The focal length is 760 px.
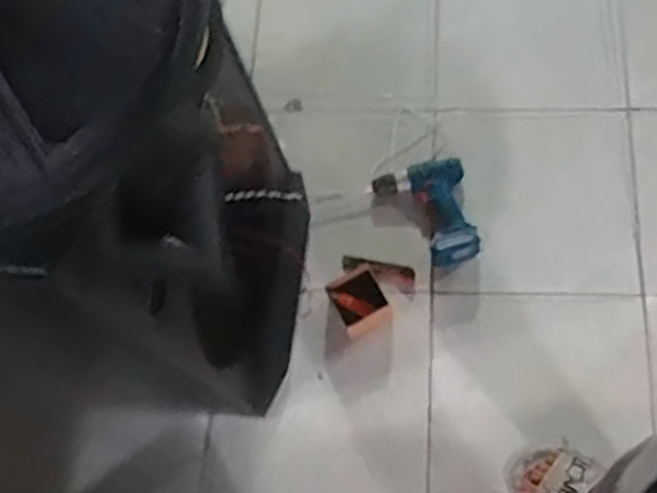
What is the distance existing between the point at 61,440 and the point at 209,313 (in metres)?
0.54

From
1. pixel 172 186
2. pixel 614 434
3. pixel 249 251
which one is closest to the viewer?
pixel 172 186

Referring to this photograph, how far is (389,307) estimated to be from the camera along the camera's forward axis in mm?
1409

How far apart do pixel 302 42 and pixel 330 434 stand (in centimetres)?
79.8

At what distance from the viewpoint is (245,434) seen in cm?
139.4

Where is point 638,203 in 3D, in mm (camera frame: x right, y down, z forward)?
(597, -83, 1412)

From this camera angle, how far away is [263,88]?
5.269 feet

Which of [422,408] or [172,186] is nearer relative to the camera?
[172,186]

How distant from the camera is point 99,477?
4.440ft

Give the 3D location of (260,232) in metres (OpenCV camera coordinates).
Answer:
(-0.121, -0.025, 1.423)

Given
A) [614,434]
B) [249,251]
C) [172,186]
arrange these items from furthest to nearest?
[249,251] → [614,434] → [172,186]

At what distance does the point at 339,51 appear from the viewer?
1604 mm

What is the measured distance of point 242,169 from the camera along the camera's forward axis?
1.23 m

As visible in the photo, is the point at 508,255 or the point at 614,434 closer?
the point at 614,434

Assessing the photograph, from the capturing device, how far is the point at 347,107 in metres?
1.58

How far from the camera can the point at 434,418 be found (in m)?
1.35

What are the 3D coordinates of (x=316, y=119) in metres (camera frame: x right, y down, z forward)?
(-0.021, -0.260, 1.580)

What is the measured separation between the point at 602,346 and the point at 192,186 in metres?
0.81

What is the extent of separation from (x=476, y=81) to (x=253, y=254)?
574 millimetres

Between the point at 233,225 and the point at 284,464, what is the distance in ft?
1.43

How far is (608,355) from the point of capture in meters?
1.32

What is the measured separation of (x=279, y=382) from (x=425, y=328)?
0.28m
